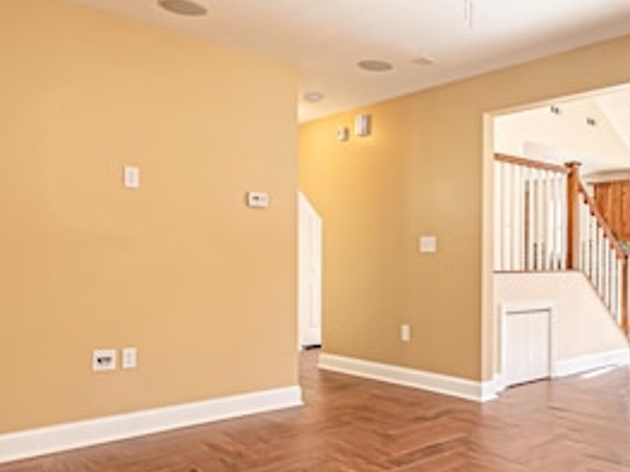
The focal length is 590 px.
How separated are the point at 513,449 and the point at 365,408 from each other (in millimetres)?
1418

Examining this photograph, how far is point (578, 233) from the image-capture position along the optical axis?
5.46 meters

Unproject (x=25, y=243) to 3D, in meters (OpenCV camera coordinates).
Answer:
(-1.48, 0.05, 3.90)

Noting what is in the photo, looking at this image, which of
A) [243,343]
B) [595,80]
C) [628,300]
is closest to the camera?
[595,80]

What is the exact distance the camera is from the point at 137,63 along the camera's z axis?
426cm

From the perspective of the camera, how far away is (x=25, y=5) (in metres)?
3.96

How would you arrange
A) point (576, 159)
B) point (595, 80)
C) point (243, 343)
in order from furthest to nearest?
1. point (576, 159)
2. point (243, 343)
3. point (595, 80)

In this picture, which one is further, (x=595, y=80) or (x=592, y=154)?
(x=592, y=154)

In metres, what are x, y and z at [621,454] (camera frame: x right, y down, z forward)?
(1.71, 1.23, 2.94)

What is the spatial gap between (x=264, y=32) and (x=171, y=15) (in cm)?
54

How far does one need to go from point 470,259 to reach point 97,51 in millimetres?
2810

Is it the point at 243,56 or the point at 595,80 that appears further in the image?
the point at 243,56

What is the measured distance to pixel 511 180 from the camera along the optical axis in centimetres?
520

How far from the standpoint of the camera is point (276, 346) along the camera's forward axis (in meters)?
4.66

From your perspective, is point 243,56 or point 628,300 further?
point 628,300

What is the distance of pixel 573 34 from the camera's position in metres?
3.65

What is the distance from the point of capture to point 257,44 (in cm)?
445

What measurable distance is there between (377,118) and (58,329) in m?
3.12

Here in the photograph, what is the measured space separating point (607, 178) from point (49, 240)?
729cm

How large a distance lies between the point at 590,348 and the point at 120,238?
422 centimetres

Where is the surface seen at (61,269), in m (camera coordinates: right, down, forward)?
(-1.34, 0.21, 3.99)

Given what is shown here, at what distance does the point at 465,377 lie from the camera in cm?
459

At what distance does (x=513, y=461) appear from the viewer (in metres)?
3.01
